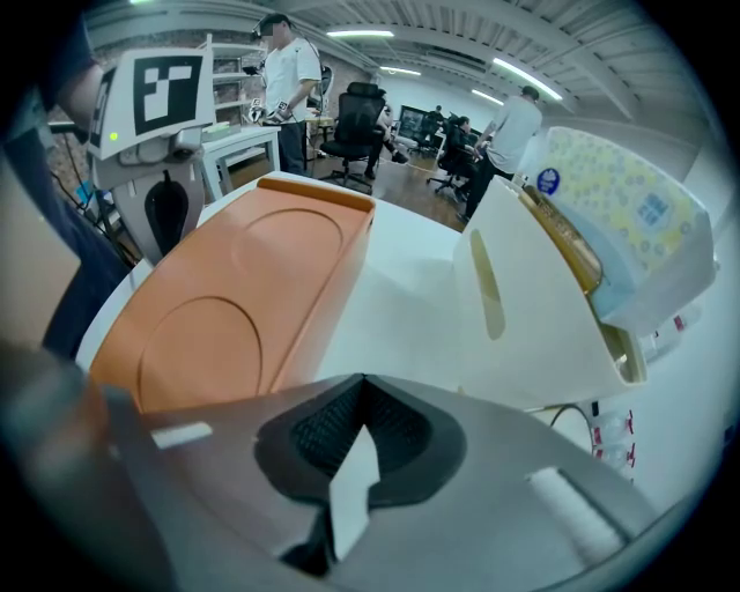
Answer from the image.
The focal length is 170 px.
How far away does the surface at (x=244, y=352) sit from the point where this was shot? Reply in plain English.
The distance from the camera to the surface at (x=244, y=352) is 8.0 centimeters.
Tell me the distance from the viewpoint to the surface at (x=328, y=437). Reply in plain English.
Looking through the camera, the surface at (x=328, y=437) is about 7.1 centimeters away.
Estimate how far from the lens the surface at (x=228, y=252) is. Reply in plain English.
The estimated depth of the surface at (x=228, y=252) from the camera is 10.6 centimeters.
How far back from the lens is the surface at (x=347, y=379)? Reply in plain English.
From where the picture was taken, the surface at (x=347, y=379) is about 9.7 centimeters away.
